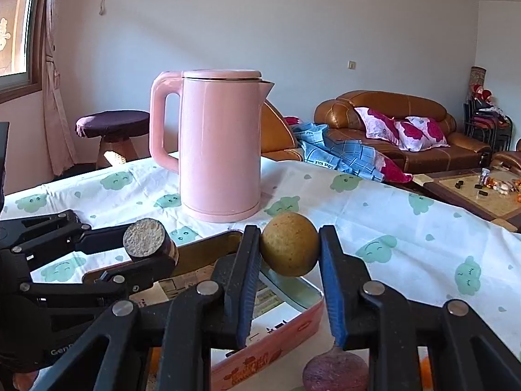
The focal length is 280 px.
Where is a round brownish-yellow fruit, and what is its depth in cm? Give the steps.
Location: (289, 241)
Opposite edges: (289, 212), (289, 276)
Span in pixels = 276 - 212 = 64 px
Actual span ~ 2.6 cm
Distance = focal length * actual span / span in pixels = 280 * 2.6 / 64 = 11.4 cm
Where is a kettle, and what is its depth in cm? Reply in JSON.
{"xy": [218, 164], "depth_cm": 40.5}
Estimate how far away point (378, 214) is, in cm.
42.1
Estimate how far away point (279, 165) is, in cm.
54.3
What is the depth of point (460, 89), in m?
3.675
